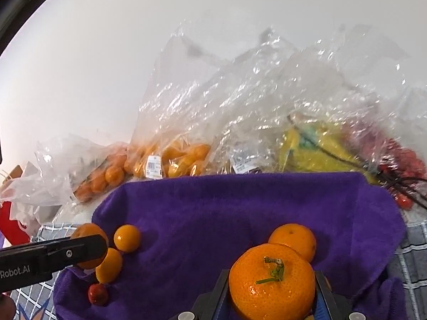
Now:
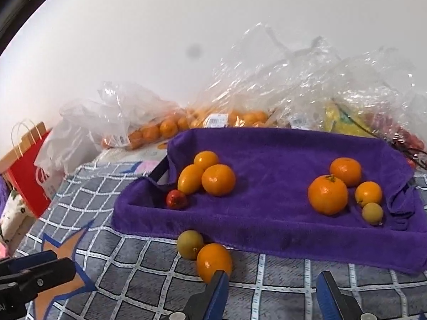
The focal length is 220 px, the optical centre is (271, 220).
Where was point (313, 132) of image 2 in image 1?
[257, 176]
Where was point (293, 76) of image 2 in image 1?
[235, 91]
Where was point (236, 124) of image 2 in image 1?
[169, 171]
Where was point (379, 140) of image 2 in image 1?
[355, 174]
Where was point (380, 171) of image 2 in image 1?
[352, 231]
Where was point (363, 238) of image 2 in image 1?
out of view
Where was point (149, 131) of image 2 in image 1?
[95, 182]
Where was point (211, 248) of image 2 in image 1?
out of view
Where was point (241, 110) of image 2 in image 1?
[178, 147]
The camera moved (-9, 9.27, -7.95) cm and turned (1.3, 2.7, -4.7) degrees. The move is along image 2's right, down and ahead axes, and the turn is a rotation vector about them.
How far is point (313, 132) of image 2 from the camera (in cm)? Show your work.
In image 1: (257, 176)
Lens distortion: too large to triangulate
Depth ≈ 32.1 cm
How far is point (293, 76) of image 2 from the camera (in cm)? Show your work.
In image 1: (235, 91)
Lens distortion: too large to triangulate
Depth ≈ 34.6 cm
